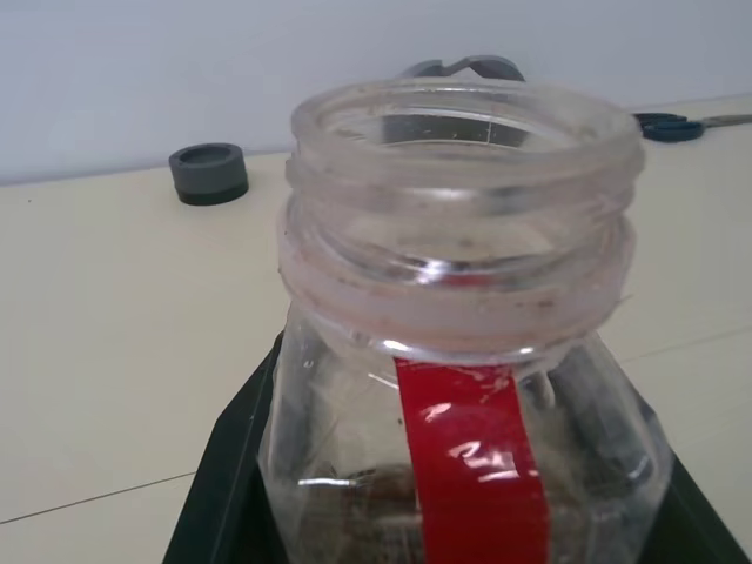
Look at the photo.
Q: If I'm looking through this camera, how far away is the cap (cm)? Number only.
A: 41.0
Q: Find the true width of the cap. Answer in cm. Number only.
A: 6.8
